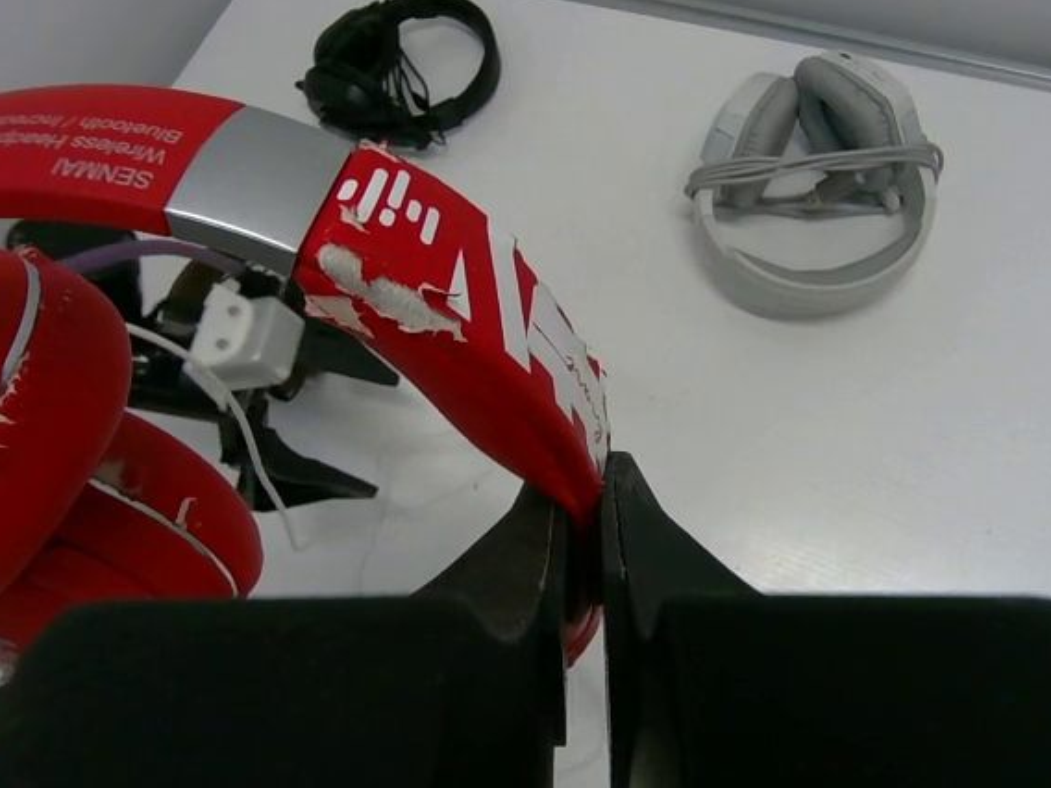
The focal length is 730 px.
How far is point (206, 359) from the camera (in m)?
0.375
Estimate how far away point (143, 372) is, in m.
0.428
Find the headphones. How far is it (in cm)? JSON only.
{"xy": [876, 163], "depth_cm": 53.0}
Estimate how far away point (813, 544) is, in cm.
51.4
